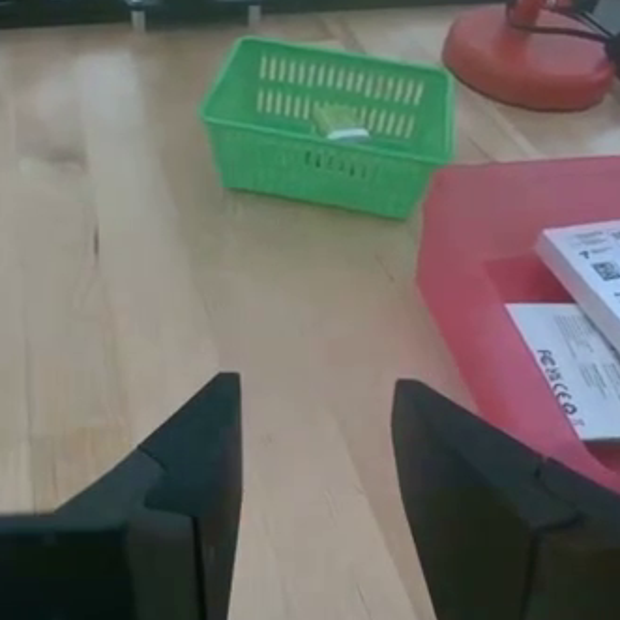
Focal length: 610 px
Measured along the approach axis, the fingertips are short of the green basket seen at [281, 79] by 37 centimetres.
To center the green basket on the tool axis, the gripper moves 1 centimetre to the left and 6 centimetres up.
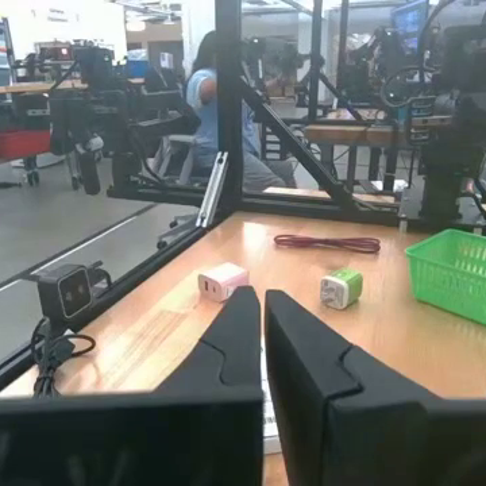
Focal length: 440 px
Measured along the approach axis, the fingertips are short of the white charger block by 35 centimetres.
